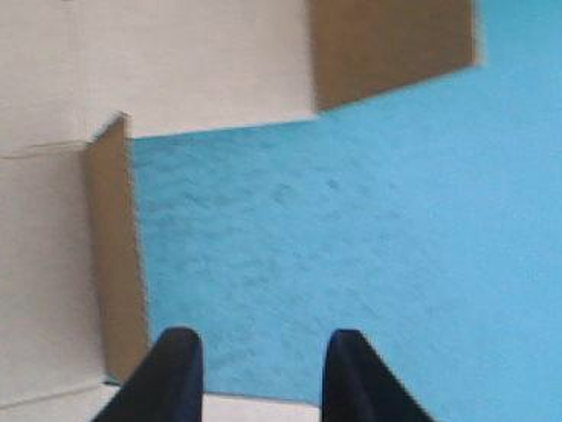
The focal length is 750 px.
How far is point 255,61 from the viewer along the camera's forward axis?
12.98 inches

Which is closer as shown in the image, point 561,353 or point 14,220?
point 14,220

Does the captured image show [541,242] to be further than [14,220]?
Yes

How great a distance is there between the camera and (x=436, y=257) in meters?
0.35

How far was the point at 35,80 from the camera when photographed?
30.1 centimetres

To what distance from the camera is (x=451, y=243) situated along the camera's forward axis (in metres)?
0.35

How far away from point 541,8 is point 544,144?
0.07 meters

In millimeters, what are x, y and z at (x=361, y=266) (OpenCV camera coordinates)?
(36, 25, 341)

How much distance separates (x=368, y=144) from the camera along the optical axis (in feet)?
1.12

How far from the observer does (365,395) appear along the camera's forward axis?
0.317 ft

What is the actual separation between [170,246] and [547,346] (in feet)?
0.62

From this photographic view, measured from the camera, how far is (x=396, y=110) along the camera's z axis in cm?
34.6

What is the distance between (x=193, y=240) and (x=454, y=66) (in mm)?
127

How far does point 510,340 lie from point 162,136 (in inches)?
7.43

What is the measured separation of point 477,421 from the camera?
358mm

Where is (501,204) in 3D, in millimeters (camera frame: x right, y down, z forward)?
(104, -3, 362)

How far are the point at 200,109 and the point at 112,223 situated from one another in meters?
0.07

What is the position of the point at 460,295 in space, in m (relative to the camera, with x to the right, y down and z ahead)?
(0.083, 0.039, 0.356)

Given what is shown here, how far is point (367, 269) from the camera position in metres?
0.34

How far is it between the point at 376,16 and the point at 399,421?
23.8cm
